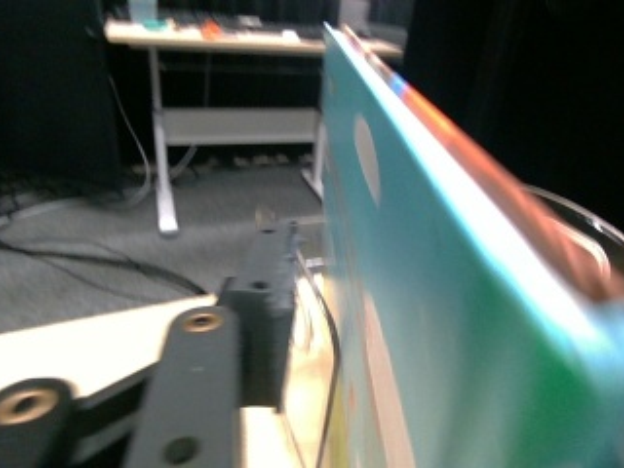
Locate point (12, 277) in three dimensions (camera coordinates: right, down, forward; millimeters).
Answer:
(-978, 144, 1408)

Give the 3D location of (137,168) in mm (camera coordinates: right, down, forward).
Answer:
(-864, -325, 2126)

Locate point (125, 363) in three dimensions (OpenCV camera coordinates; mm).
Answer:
(-151, 105, 347)

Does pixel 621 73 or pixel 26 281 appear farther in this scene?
pixel 26 281

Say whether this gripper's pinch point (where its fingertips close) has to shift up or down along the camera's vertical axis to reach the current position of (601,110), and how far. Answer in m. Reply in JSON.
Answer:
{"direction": "up", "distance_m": 0.240}

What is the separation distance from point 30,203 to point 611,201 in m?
2.033

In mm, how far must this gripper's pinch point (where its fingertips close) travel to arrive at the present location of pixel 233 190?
2055

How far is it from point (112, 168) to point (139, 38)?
23.07 inches

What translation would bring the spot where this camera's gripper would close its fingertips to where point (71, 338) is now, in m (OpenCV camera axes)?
(-0.218, 0.081, 0.252)

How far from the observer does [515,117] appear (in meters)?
0.931

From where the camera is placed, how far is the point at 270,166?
2.429 metres

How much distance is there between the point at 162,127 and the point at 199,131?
0.180 meters

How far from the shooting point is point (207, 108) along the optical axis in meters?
1.862

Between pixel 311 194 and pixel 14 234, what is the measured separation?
125.4 cm

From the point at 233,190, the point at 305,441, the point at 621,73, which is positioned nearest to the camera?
the point at 305,441

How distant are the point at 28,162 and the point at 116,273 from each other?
707 millimetres

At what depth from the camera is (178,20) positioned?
1.482 metres

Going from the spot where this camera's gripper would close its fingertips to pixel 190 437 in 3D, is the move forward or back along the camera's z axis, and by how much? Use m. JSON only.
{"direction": "back", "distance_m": 0.062}

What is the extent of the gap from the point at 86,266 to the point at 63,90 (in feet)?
2.114

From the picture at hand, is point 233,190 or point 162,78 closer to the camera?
point 162,78

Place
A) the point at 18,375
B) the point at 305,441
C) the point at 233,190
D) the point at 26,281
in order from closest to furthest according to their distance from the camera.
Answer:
the point at 305,441 → the point at 18,375 → the point at 26,281 → the point at 233,190

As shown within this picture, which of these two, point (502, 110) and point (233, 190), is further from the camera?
point (233, 190)

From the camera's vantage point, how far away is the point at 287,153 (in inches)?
97.59

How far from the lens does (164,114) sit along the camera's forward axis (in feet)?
5.915

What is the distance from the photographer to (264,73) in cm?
185.6

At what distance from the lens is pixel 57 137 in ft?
5.469

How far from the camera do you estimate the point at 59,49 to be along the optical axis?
1.470 m
